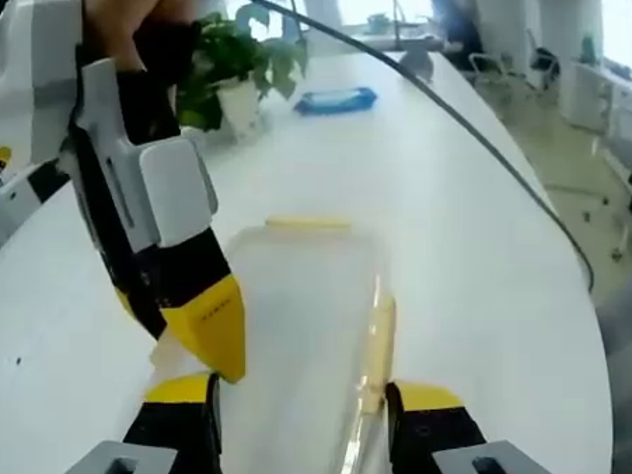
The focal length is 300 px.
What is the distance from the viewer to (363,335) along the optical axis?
203 mm

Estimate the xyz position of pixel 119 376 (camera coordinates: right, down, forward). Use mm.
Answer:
(-167, 120, 194)

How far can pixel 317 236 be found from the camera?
0.295 m

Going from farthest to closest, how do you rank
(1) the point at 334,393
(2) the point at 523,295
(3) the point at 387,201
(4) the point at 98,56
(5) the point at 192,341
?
(3) the point at 387,201 → (2) the point at 523,295 → (1) the point at 334,393 → (5) the point at 192,341 → (4) the point at 98,56

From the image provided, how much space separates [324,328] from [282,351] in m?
0.035

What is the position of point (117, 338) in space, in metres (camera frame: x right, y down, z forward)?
(-0.189, 0.097, 0.226)

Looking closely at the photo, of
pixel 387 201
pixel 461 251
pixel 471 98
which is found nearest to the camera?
pixel 461 251

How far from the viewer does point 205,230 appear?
0.323 ft

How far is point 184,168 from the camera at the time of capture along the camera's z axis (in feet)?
0.278

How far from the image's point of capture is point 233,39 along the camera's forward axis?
1.453 ft

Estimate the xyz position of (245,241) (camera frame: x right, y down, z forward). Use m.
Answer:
(-0.073, 0.005, 0.305)

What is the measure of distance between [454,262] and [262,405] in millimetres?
190

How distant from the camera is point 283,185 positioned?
383 mm

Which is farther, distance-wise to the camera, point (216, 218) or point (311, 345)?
point (216, 218)

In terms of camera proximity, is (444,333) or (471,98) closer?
(444,333)

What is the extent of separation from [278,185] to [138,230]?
307 mm

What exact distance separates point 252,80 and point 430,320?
0.525m

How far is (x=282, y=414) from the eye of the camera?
166 mm

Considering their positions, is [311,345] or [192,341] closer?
[192,341]

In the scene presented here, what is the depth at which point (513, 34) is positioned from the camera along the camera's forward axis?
2.650 metres

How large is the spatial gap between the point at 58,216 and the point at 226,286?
0.716 meters

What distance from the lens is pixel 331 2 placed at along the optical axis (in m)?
3.288

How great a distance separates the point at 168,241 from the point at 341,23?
4571 millimetres
